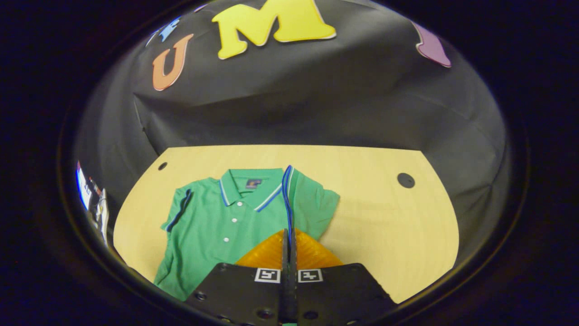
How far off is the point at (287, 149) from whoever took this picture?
approx. 42.3 cm

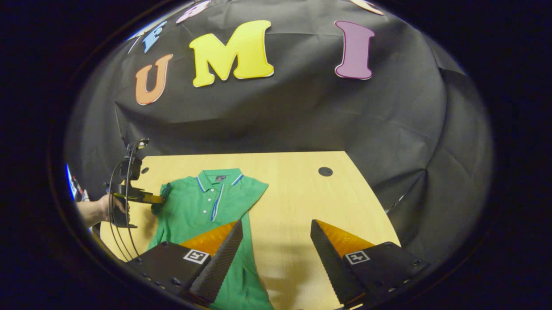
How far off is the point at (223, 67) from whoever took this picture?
approx. 42.1 cm

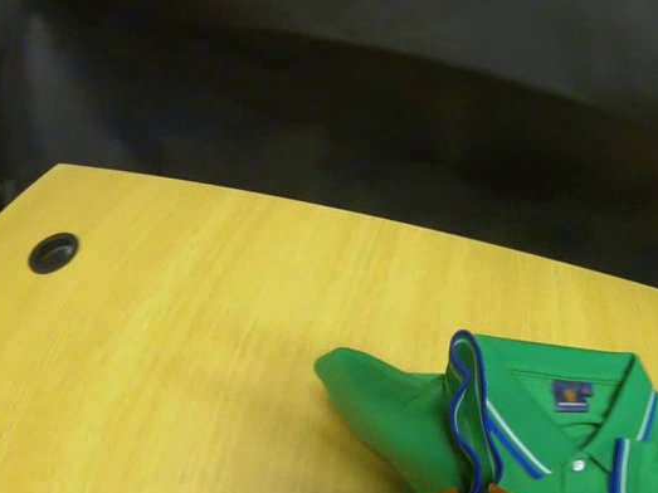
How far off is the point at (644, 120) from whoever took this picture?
approx. 20.9 cm

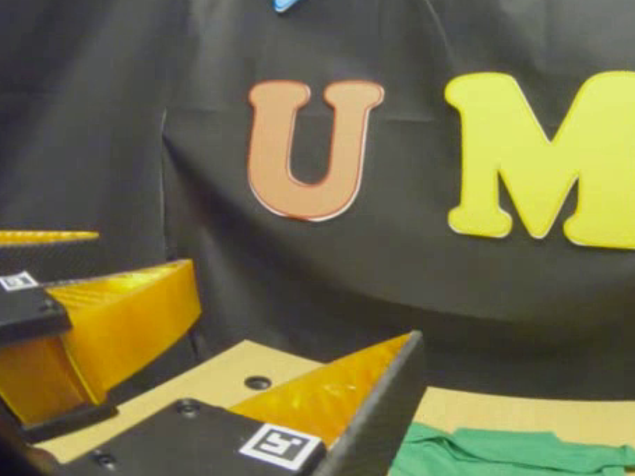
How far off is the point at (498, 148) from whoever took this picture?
approx. 65.6 cm

